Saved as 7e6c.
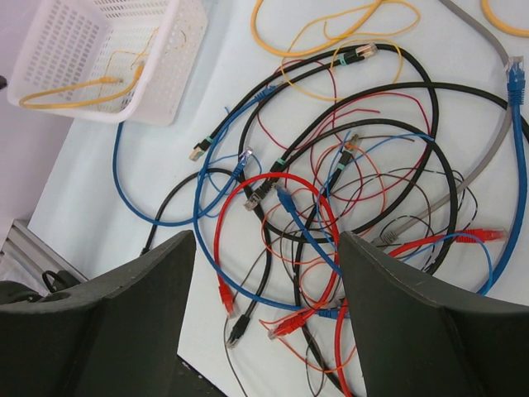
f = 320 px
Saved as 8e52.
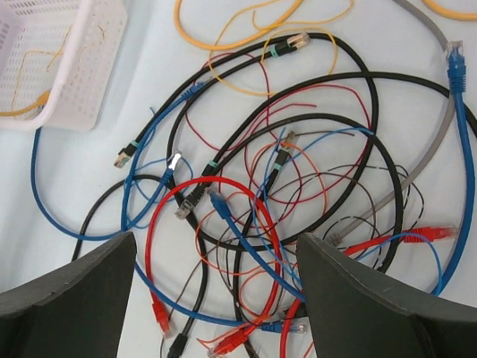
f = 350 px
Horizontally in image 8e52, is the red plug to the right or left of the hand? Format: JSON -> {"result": "left"}
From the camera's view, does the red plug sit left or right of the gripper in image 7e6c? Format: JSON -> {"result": "right"}
